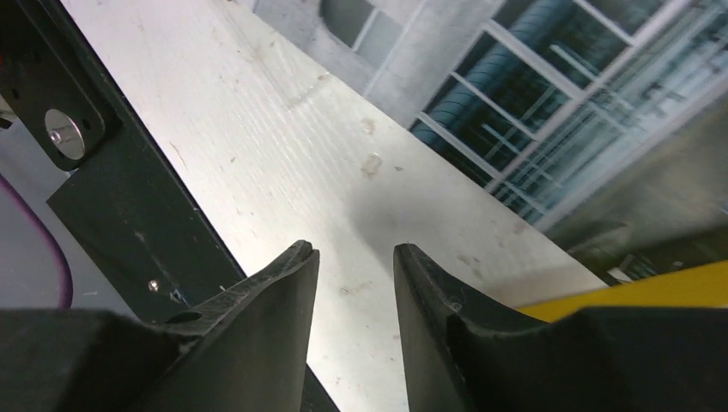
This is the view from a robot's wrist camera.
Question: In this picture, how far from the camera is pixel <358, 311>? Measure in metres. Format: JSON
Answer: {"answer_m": 0.194}

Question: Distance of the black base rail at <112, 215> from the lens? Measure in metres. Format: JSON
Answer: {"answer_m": 0.245}

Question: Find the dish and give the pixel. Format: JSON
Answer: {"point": null}

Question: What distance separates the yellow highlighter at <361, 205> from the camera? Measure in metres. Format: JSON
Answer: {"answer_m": null}

